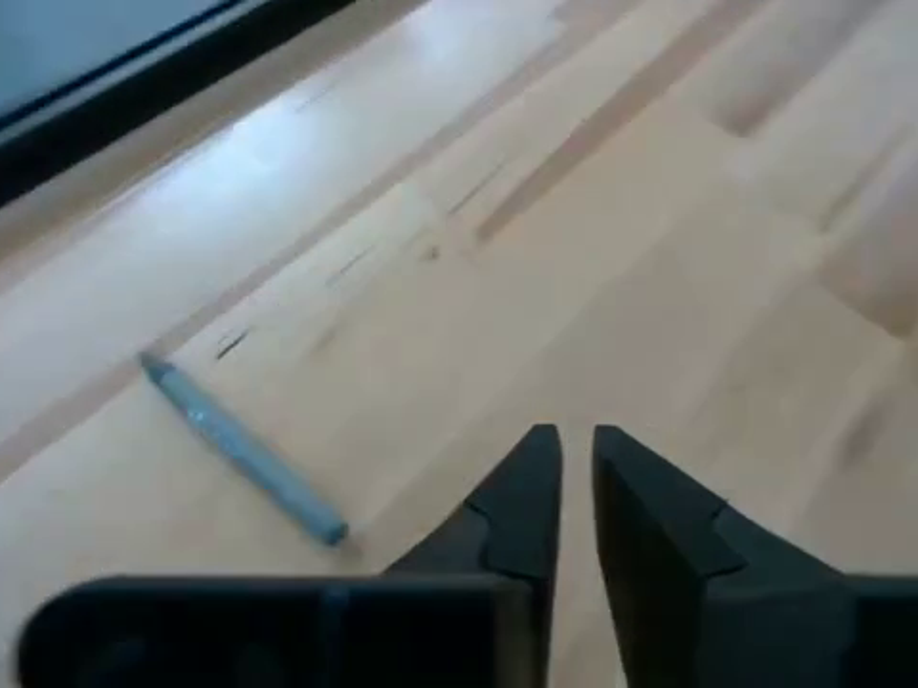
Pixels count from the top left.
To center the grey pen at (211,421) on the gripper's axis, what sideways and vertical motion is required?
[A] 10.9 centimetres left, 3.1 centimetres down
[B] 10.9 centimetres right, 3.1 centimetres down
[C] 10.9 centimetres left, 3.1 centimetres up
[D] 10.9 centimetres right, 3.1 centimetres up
A

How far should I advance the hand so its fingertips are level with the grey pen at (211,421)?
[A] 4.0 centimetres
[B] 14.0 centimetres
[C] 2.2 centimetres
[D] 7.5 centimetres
D

